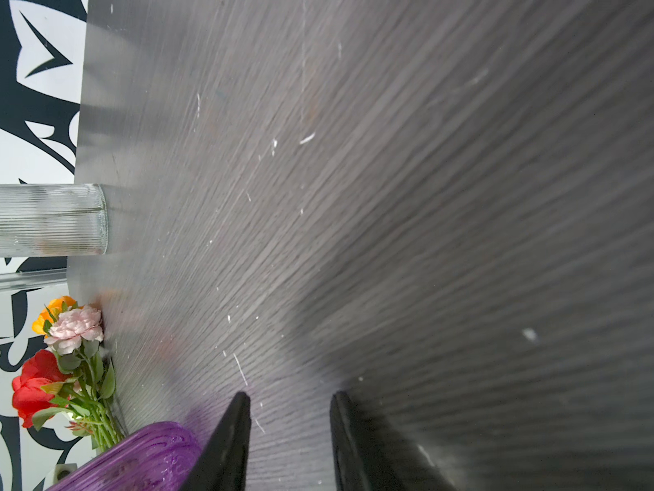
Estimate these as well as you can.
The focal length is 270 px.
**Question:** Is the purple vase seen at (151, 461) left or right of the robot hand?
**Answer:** left

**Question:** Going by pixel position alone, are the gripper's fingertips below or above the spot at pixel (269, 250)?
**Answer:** below

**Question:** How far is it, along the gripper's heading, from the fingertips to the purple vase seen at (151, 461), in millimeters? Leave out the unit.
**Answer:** 33

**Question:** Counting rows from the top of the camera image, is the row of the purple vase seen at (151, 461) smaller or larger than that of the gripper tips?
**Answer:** larger

